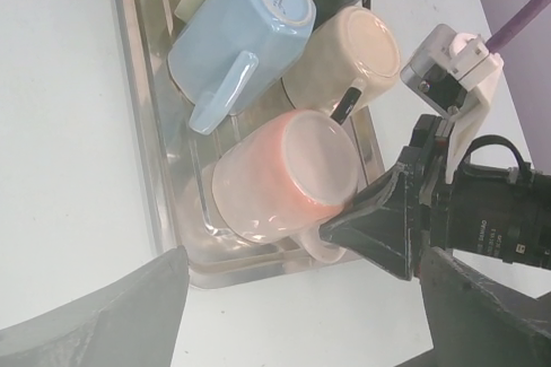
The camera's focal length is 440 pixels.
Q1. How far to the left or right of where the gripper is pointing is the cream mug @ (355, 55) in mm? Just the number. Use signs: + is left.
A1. -44

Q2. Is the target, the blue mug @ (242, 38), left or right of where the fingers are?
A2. left

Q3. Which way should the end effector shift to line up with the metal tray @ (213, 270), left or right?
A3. left

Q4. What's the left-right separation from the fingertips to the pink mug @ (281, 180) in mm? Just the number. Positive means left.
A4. 15

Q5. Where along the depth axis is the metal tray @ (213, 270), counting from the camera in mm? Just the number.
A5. 334

